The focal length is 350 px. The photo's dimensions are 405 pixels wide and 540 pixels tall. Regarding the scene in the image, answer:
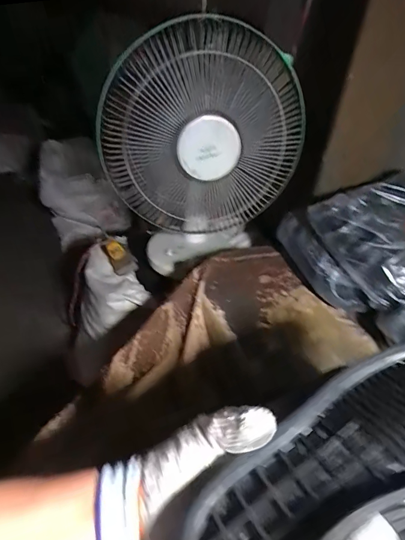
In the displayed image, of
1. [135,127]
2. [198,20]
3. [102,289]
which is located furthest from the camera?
[102,289]

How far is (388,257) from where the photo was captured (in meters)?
0.570

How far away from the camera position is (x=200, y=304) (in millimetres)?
653

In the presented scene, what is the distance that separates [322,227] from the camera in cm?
64.0

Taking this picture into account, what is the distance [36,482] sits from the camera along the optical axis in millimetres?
275

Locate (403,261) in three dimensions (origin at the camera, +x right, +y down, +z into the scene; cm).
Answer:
(32.6, -1.4, 56.9)

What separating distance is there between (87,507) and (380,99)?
0.831 m

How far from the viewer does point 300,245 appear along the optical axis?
2.320ft

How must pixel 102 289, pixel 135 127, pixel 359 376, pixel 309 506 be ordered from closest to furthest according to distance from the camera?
pixel 309 506 < pixel 359 376 < pixel 135 127 < pixel 102 289

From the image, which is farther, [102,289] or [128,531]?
[102,289]

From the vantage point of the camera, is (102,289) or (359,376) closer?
(359,376)

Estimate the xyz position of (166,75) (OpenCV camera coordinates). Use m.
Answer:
(-0.061, -0.327, 0.593)

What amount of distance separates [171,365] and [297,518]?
15.33 inches

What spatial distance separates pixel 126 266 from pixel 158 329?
306mm

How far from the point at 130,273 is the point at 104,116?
392mm

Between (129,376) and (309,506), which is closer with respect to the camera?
(309,506)

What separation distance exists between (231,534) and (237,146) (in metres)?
0.598

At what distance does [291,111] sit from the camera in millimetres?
688

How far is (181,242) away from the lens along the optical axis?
977 mm

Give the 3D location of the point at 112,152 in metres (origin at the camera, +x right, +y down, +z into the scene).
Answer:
(-0.182, -0.236, 0.709)

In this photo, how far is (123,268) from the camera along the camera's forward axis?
922 mm

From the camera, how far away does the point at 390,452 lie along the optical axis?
9.46 inches

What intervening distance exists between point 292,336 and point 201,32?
534mm
